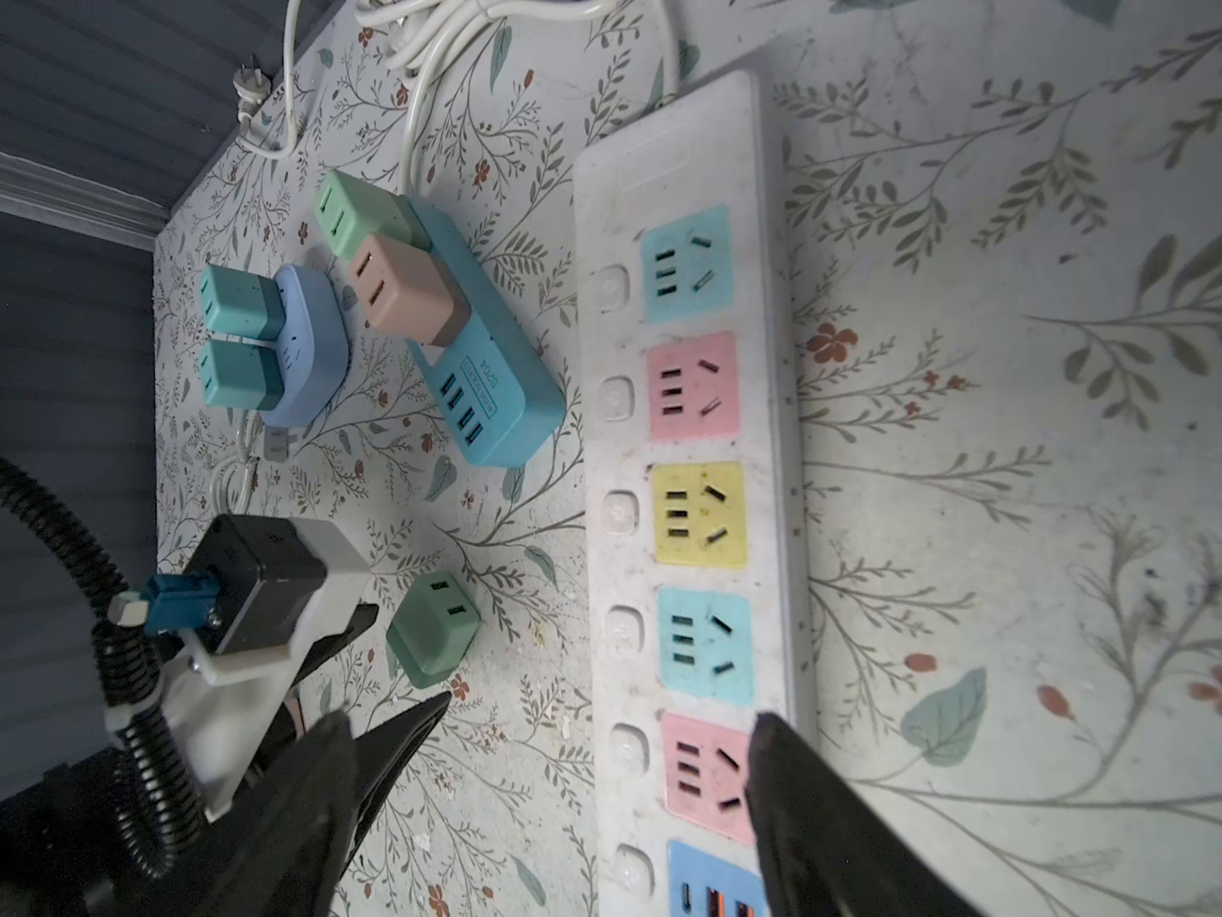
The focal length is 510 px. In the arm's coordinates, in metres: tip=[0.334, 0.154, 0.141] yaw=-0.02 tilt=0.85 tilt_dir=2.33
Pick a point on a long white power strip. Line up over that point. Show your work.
Long white power strip: pixel (693, 463)
Going straight down, the gripper lands at: (732, 628)
Offset right in the image ≈ -0.012 m
Offset up in the image ≈ 0.053 m
Image right, in the arm's axes = (cos(yaw), sin(yaw)) = (cos(-0.02), sin(-0.02)) = (1.000, -0.020)
Image up, in the arm's axes = (-sin(yaw), cos(yaw)) = (0.020, 1.000)
Move = offset right × image right + offset up × image up = -0.012 × (1.000, -0.020) + 0.053 × (0.020, 1.000) = (-0.011, 0.053) m
New position = tip + move = (0.334, 0.154) + (-0.011, 0.053) = (0.323, 0.207) m
Distance to move = √((-0.011)² + 0.053²) = 0.054 m
Lined up before moving (within 0.02 m)? 0.054 ≥ 0.02, so no
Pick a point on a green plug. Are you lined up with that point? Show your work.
Green plug: pixel (438, 622)
Going straight down, the gripper lands at: (732, 628)
Offset right in the image ≈ -0.163 m
Offset up in the image ≈ -0.020 m
Image right, in the arm's axes = (cos(yaw), sin(yaw)) = (cos(-0.02), sin(-0.02)) = (1.000, -0.020)
Image up, in the arm's axes = (-sin(yaw), cos(yaw)) = (0.020, 1.000)
Move = offset right × image right + offset up × image up = -0.163 × (1.000, -0.020) + (-0.020) × (0.020, 1.000) = (-0.163, -0.017) m
New position = tip + move = (0.334, 0.154) + (-0.163, -0.017) = (0.171, 0.137) m
Distance to move = √((-0.163)² + (-0.017)²) = 0.164 m
Lined up (within 0.02 m)? 0.164 ≥ 0.02, so no
